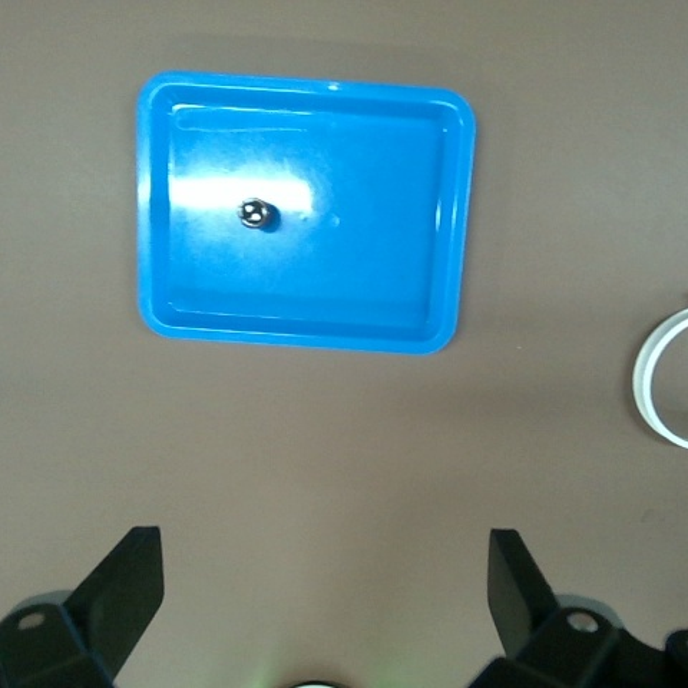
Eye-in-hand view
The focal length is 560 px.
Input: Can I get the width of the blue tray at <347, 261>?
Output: Roughly 33.2 cm.
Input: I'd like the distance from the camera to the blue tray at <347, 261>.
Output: Somewhere near 59.4 cm.
